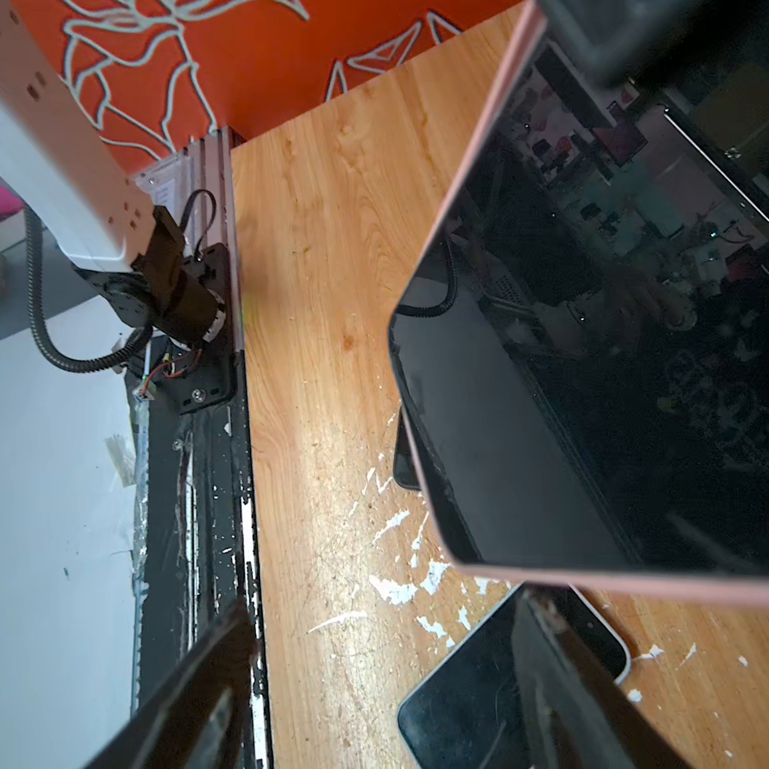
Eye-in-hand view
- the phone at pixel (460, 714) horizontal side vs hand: right
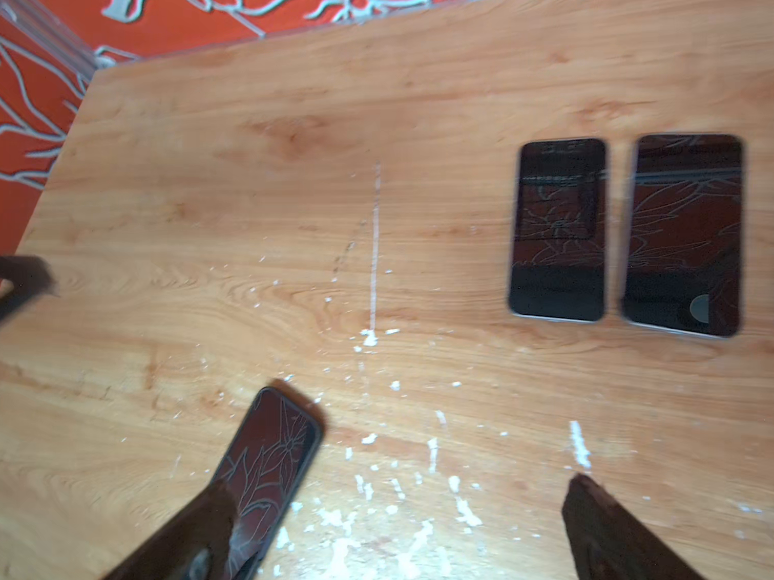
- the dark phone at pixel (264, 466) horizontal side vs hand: left
